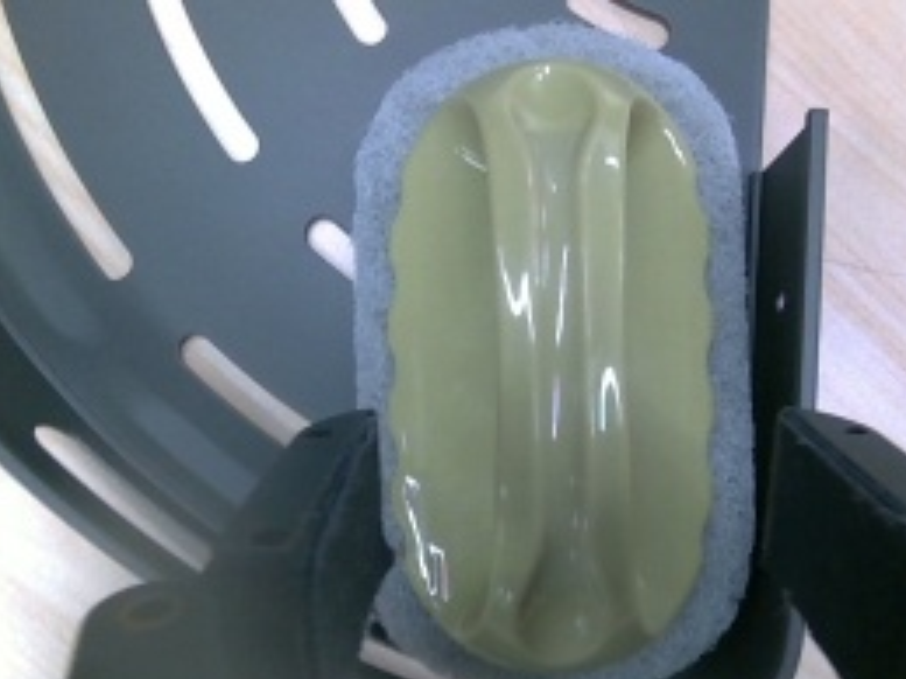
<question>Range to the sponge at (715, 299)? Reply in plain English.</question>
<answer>Relative to the camera, the sponge at (715, 299) sits at a depth of 5.7 inches.</answer>
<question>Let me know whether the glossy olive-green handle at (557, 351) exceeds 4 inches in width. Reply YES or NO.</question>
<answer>NO.</answer>
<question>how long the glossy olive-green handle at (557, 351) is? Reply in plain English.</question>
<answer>End to end, the glossy olive-green handle at (557, 351) spans about 4.2 inches.</answer>
